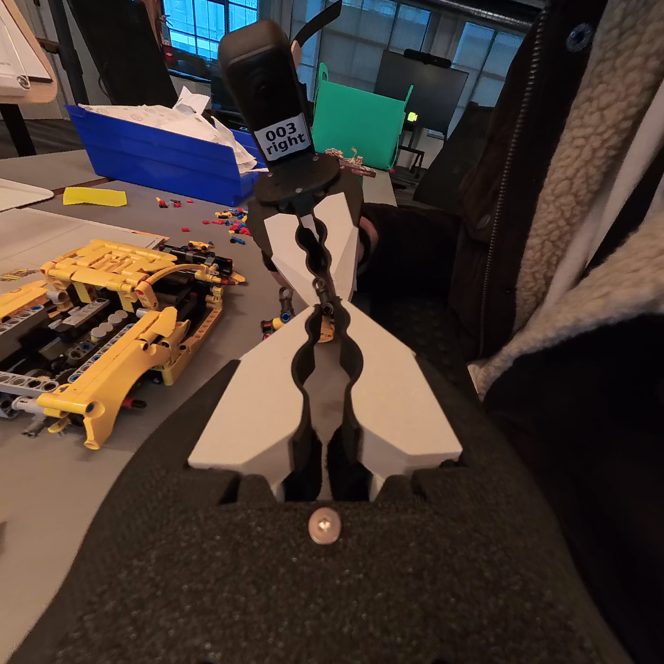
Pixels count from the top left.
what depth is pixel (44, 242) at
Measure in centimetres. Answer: 32.3
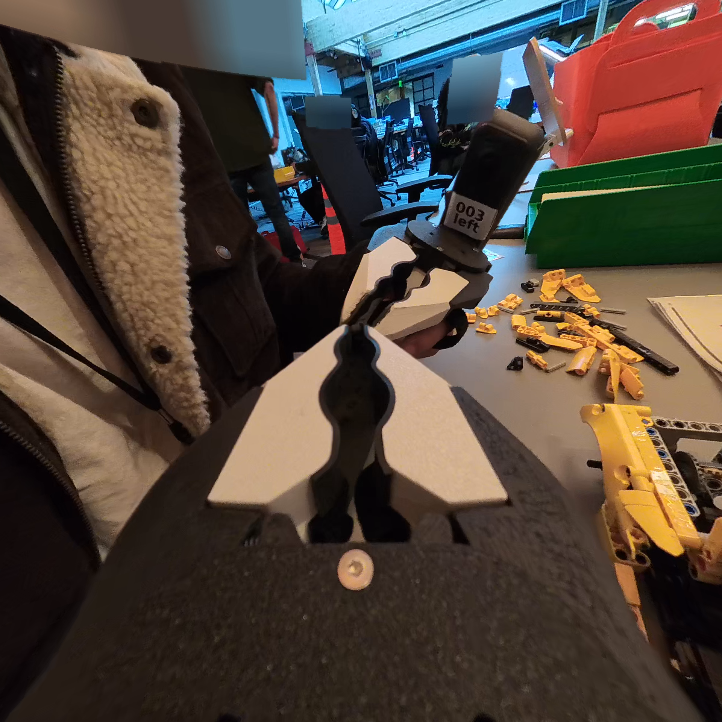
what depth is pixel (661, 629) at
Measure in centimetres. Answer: 14.6
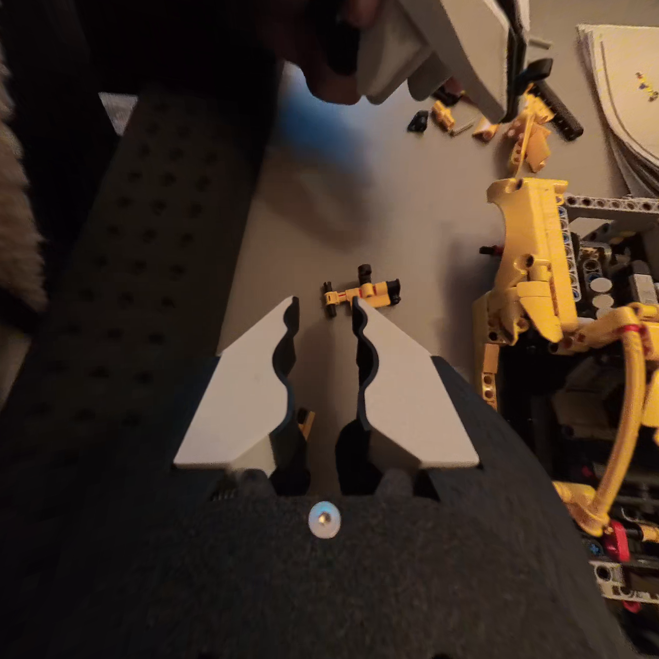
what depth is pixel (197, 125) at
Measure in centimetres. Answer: 19.5
